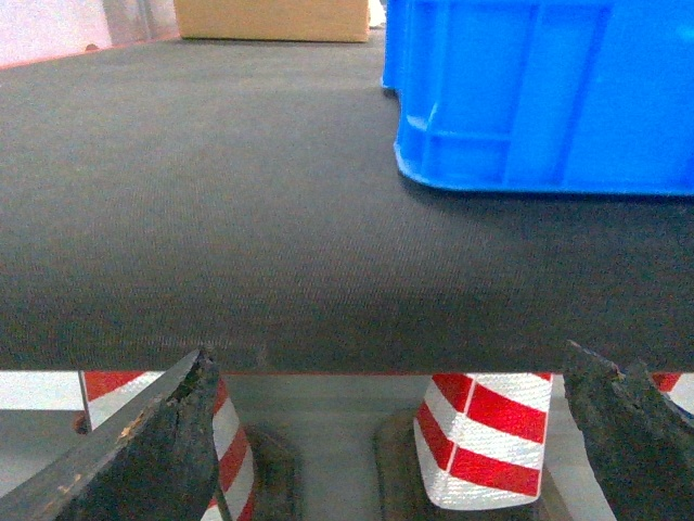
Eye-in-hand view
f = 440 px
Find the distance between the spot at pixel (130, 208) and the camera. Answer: Roughly 9.4 inches from the viewpoint.
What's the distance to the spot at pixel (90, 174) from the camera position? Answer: Estimated at 11.0 inches.
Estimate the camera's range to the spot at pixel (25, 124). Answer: 14.8 inches or so.
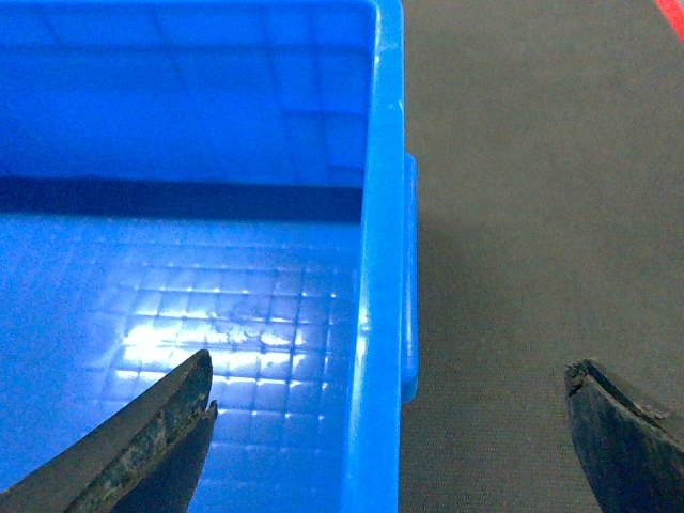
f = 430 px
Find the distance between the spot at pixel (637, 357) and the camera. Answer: Roughly 11.8 inches from the viewpoint.
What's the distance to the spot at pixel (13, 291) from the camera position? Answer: Estimated at 13.2 inches.
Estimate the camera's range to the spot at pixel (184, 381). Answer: 3.3 inches or so.
